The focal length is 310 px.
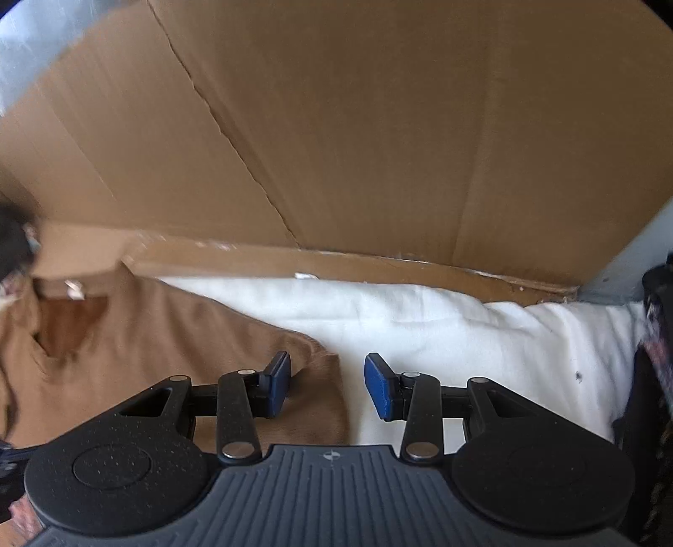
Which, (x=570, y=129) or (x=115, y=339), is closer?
(x=570, y=129)

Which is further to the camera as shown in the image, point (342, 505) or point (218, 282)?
point (218, 282)

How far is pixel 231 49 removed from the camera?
0.325 feet

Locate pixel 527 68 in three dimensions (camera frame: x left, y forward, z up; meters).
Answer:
(-0.066, 0.074, 0.074)

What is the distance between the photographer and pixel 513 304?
0.612 ft

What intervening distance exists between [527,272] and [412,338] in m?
0.104

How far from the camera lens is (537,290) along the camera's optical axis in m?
0.203

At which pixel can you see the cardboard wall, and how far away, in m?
(378, 126), 0.129 m

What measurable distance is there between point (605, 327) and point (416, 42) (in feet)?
0.739

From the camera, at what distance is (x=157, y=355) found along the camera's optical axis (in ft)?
0.712

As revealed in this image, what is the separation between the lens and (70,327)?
9.58 inches

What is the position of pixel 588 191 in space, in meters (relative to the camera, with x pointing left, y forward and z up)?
(-0.125, 0.113, 0.046)

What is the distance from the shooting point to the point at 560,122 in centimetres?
8.8

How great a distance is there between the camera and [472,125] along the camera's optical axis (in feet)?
0.360

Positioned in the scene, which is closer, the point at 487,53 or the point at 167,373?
the point at 487,53

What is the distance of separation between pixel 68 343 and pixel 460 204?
1.180ft

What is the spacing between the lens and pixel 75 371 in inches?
8.55

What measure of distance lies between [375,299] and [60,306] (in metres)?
0.339
